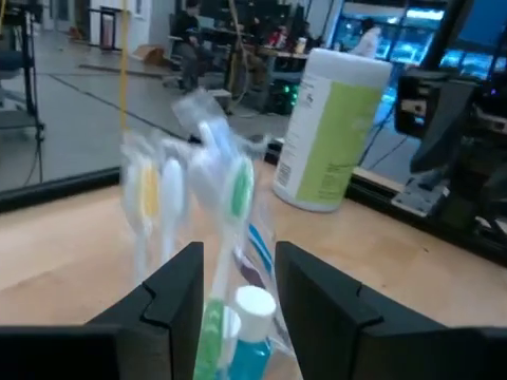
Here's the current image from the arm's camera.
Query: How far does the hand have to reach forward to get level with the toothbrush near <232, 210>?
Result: 1.9 inches ahead.
